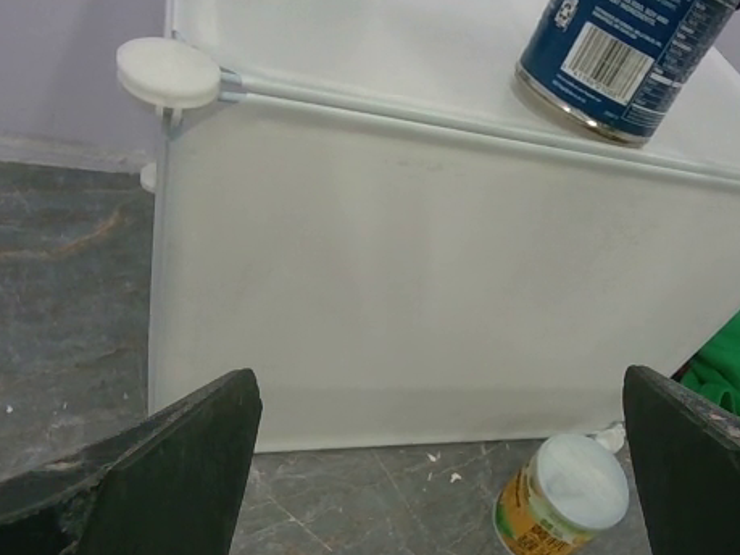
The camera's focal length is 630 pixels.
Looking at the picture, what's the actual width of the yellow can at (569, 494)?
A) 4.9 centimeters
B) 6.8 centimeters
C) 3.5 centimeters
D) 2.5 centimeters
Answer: B)
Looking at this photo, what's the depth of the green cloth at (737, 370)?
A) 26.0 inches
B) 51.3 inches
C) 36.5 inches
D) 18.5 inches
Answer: A)
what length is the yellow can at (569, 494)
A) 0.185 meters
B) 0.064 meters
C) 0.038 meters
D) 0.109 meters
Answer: D)
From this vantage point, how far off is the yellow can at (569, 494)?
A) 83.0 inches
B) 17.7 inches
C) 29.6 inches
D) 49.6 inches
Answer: B)
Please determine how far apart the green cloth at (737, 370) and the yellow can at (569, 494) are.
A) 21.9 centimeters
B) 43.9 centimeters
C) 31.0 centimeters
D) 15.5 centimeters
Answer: C)
